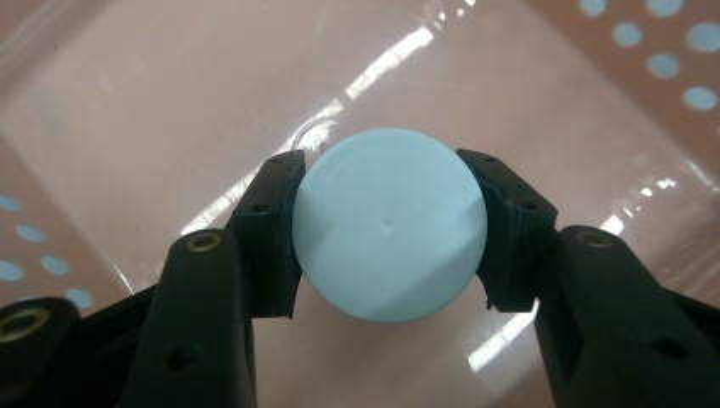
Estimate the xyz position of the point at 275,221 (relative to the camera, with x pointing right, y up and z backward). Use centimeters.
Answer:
(-1.8, -0.4, -7.9)

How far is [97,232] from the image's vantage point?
150 millimetres

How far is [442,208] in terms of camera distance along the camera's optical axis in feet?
0.291

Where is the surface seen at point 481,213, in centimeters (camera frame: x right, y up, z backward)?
(2.9, -0.2, -8.8)

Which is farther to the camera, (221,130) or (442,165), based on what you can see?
(221,130)

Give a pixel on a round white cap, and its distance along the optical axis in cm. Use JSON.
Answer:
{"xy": [391, 226], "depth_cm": 8.9}

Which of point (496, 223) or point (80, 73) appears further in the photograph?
point (80, 73)

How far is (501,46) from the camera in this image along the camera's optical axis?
0.468ft

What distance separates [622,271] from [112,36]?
19.9cm

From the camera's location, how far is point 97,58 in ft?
0.517

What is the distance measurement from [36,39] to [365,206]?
6.72 inches

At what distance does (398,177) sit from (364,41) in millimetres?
84

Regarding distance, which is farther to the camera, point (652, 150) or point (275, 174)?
point (652, 150)

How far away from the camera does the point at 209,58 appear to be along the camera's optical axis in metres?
0.154

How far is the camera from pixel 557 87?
0.140 metres

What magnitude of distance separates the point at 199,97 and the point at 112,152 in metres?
0.043

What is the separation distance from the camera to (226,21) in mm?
155

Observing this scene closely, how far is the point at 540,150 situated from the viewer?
13.9 cm
